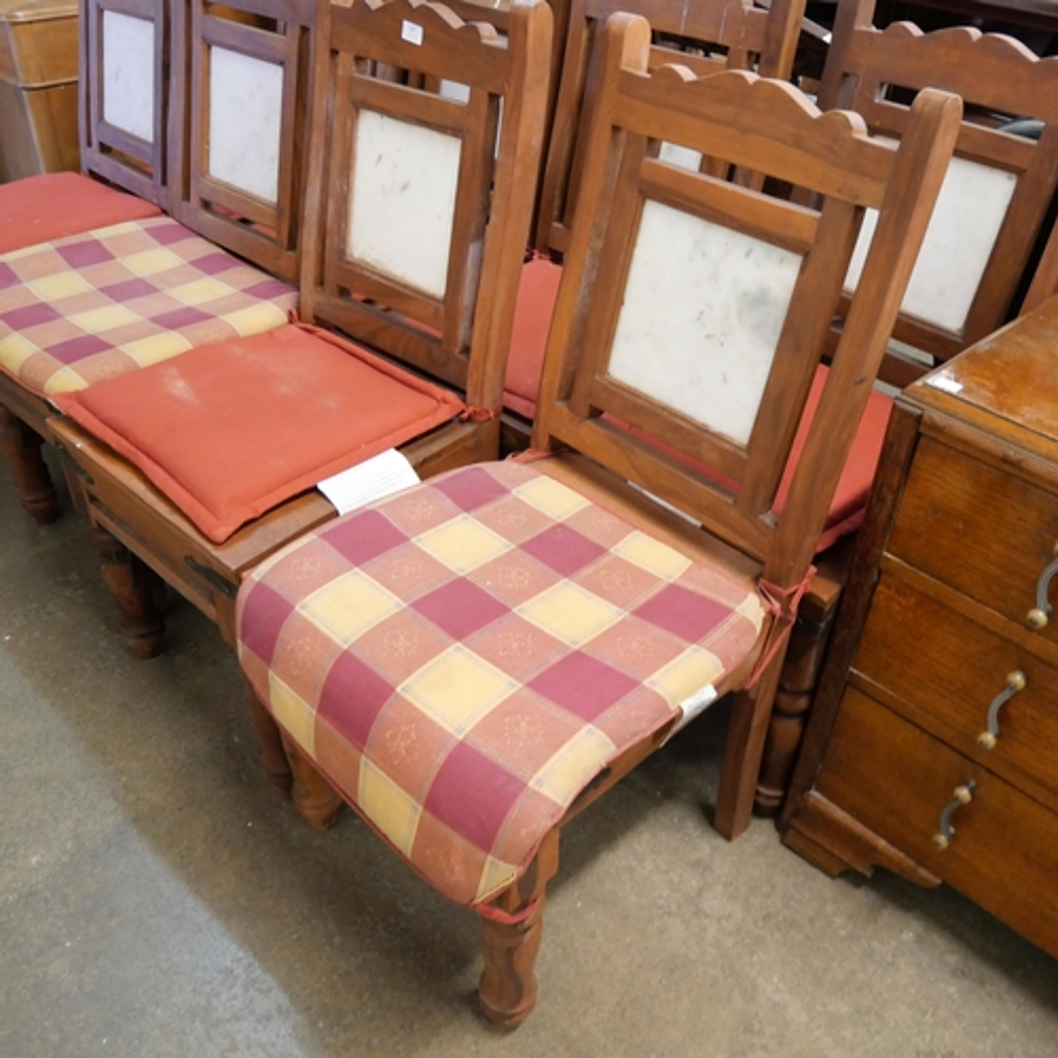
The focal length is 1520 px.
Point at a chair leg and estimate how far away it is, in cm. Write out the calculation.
Location: (515, 942)
Edge pixels: (496, 1025), (553, 830)
Span in the image = √((553 - 496)² + (1025 - 830)²) = 203 px
Real span ≈ 19.7 cm
Distance from the camera = focal length · real span / span in the image = 1520 · 19.7 / 203 = 147.5 cm
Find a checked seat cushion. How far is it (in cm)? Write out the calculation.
Location: (483, 661)
Edge pixels: (263, 699), (762, 606)
Span in the image = √((762 - 263)² + (699 - 606)²) = 508 px
Real span ≈ 48.0 cm
Distance from the camera = focal length · real span / span in the image = 1520 · 48.0 / 508 = 143.6 cm
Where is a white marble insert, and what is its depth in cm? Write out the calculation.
Location: (703, 318)
Edge pixels: (697, 219), (709, 428)
Span in the image = √((709 - 697)² + (428 - 219)²) = 209 px
Real span ≈ 21.0 cm
Distance from the camera = focal length · real span / span in the image = 1520 · 21.0 / 209 = 152.7 cm
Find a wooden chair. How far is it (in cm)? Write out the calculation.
Location: (561, 532)
Edge pixels: (400, 853), (832, 117)
Span in the image = √((832 - 400)² + (853 - 117)²) = 853 px
Real span ≈ 82.8 cm
Distance from the camera = focal length · real span / span in the image = 1520 · 82.8 / 853 = 147.5 cm
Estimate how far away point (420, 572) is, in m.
1.501
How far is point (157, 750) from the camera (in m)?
1.867
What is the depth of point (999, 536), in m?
1.408
